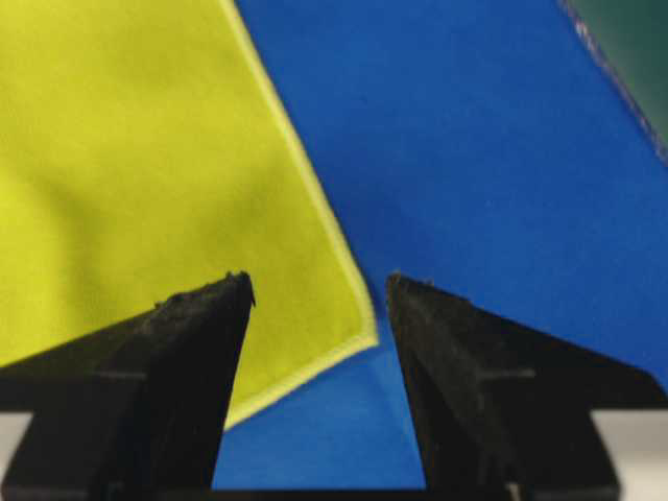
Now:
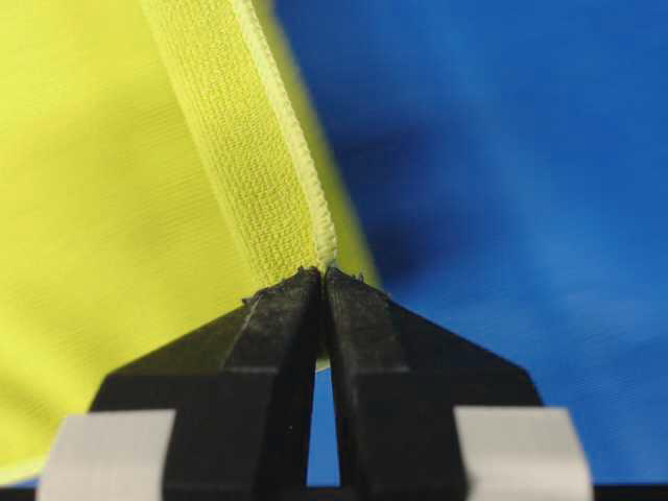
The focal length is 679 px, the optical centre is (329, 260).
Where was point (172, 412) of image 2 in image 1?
on the gripper
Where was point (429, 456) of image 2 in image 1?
on the gripper
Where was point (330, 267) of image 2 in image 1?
moved
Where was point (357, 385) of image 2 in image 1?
on the gripper
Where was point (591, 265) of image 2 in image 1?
hidden
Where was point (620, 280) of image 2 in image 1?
hidden
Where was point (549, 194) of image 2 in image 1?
hidden
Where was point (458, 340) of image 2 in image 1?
on the gripper
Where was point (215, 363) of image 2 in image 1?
on the gripper
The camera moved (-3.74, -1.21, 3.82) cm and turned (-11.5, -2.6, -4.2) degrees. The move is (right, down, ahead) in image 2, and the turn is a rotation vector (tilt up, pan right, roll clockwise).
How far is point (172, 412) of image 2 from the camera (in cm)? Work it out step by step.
Match in image 1: it moves with the camera, so can't triangulate
Depth ≈ 7.8 cm
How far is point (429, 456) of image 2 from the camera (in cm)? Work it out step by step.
Match in image 1: it moves with the camera, so can't triangulate
Depth ≈ 7.8 cm
